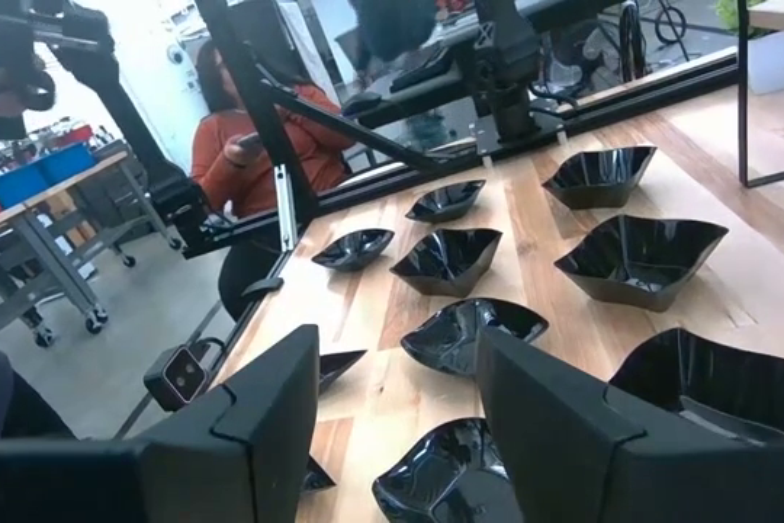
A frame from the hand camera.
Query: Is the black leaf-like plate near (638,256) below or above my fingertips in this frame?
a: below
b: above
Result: b
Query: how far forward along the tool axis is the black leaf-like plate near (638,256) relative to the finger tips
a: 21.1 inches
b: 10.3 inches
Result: b
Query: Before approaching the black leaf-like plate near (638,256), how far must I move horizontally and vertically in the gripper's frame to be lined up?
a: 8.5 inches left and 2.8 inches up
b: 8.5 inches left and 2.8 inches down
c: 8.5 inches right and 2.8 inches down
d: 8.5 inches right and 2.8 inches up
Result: c
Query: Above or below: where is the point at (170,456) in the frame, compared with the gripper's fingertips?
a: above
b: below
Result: b
